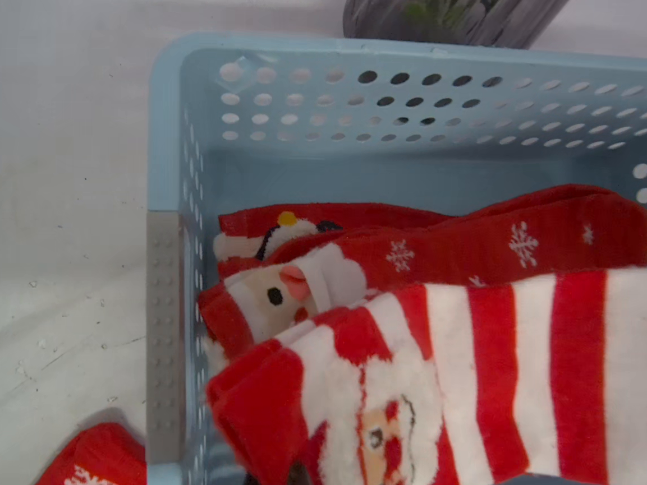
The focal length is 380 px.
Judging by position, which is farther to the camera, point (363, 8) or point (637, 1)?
point (637, 1)

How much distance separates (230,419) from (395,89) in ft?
0.509

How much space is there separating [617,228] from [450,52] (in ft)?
0.493

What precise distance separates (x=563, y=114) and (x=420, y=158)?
73 millimetres

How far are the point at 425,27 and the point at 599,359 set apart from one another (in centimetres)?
15.3

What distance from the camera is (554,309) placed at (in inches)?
5.74

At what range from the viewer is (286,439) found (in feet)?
0.275

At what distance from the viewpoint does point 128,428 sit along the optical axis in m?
0.184

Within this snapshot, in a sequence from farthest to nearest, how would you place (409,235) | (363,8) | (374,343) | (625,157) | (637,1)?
(637,1) > (625,157) > (363,8) > (409,235) > (374,343)

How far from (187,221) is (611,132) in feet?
0.813

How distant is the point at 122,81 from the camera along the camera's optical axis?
8.59 inches

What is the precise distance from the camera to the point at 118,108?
0.214 m

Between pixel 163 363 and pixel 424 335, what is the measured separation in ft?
0.296

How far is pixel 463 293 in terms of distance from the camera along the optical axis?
14.5cm

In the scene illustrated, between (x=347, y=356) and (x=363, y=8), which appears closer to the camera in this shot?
(x=347, y=356)

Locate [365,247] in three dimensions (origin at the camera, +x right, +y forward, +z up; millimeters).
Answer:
(19, 181, -3)

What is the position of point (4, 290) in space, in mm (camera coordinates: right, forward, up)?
(-169, 181, -24)

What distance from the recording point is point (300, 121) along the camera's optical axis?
194 mm

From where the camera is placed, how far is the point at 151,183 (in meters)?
0.129

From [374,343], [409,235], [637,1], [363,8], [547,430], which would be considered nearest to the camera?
[374,343]

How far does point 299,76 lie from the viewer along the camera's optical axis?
0.165m

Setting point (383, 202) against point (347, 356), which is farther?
point (383, 202)

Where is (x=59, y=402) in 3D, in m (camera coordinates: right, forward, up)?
(-0.138, 0.177, -0.078)
